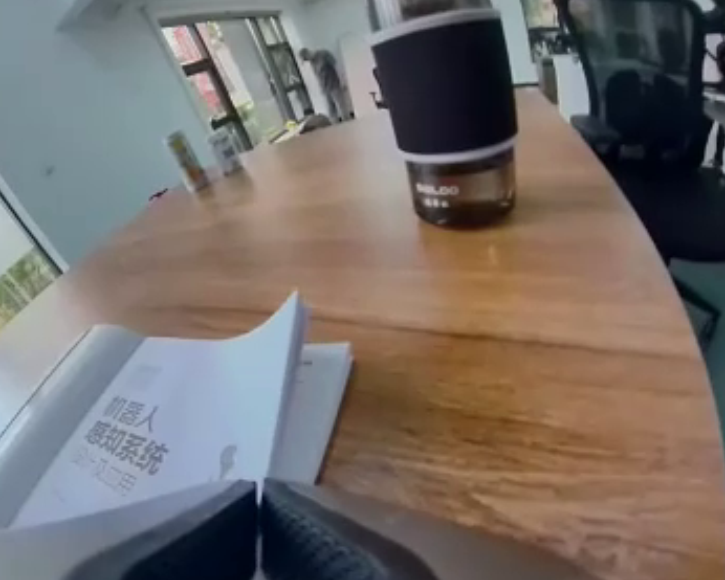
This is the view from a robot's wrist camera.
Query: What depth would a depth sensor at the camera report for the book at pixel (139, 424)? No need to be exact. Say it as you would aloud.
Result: Fifteen centimetres.
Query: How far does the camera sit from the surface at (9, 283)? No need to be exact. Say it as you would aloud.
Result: One hundred fifty-six centimetres.
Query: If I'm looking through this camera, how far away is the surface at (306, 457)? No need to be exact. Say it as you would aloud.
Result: Twelve centimetres.
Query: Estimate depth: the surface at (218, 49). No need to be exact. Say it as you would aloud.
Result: Three hundred eighty-four centimetres.
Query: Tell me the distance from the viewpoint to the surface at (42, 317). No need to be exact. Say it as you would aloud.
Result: Thirty-seven centimetres.
